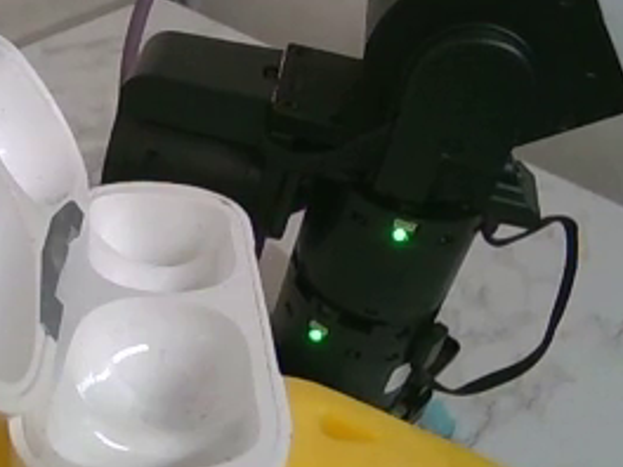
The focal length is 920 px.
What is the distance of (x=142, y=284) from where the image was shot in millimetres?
93

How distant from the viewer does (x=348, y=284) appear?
32.2 centimetres

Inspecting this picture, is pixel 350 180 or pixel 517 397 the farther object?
pixel 517 397

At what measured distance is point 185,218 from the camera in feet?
0.36

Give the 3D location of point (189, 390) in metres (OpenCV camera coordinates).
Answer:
(-0.010, 0.013, 0.078)

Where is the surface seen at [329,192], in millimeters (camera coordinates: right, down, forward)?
(5, -14, 311)

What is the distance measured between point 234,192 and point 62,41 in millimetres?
534

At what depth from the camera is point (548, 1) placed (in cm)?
25.0

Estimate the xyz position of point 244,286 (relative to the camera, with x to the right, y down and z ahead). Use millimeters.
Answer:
(-7, 5, 91)

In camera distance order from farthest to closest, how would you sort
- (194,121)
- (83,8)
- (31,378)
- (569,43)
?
(83,8)
(194,121)
(569,43)
(31,378)

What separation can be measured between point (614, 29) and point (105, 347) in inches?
8.32

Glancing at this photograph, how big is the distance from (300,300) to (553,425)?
0.827 feet

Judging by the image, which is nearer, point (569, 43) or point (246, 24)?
point (569, 43)

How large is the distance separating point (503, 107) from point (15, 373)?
0.21m

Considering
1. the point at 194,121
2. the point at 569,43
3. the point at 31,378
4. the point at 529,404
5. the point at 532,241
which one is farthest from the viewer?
the point at 532,241

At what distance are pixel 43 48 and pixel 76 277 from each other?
2.387 feet

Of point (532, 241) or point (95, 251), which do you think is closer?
point (95, 251)

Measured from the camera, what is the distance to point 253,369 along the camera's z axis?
0.256 ft

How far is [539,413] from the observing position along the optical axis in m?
0.55

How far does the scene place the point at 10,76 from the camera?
9.6 centimetres

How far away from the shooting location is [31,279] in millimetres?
77

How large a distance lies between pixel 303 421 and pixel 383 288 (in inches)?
9.48

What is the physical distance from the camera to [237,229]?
0.344 feet
